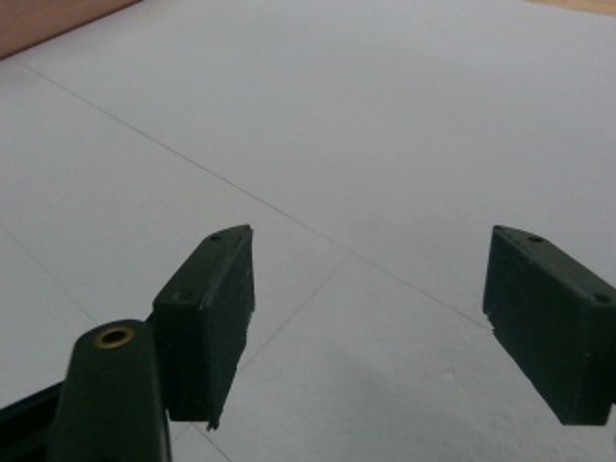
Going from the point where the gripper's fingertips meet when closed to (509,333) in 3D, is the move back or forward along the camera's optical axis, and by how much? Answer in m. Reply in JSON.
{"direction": "back", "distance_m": 0.024}

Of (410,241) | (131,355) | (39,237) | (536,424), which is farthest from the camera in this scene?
(39,237)

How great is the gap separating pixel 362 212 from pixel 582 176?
11.4 cm

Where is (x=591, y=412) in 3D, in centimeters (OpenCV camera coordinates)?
(4.7, 3.0, 6.7)

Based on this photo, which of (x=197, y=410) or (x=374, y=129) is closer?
(x=197, y=410)

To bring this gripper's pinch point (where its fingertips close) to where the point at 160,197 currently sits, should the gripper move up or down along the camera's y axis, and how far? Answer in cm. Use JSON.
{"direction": "up", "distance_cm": 2.4}

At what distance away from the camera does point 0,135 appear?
287 millimetres

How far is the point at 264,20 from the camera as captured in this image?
365 mm

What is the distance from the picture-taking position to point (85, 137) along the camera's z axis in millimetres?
274

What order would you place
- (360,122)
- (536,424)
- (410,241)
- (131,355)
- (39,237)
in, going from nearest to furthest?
1. (131,355)
2. (536,424)
3. (410,241)
4. (39,237)
5. (360,122)

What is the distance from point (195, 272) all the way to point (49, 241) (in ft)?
0.571

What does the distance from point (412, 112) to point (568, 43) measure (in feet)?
0.469

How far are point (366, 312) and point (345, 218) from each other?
0.053 meters

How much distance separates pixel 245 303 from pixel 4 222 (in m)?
0.199

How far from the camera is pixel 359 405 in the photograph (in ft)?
0.472

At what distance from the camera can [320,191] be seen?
218mm

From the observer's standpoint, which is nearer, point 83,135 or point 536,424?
point 536,424

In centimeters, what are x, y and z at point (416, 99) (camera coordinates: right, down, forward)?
(7.0, -8.4, 26.3)

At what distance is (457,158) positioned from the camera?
0.222 metres

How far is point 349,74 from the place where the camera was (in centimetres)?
29.1

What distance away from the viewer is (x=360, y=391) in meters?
0.147

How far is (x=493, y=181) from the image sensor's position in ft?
0.681

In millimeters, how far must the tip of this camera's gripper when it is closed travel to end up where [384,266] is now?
73

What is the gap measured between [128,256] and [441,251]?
0.146 meters

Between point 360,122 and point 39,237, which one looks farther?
point 360,122

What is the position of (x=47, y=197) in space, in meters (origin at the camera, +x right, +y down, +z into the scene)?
(-0.144, -0.019, 0.239)

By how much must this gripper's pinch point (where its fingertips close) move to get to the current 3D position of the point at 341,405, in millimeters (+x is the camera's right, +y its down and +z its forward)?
(-4, 54, 33)
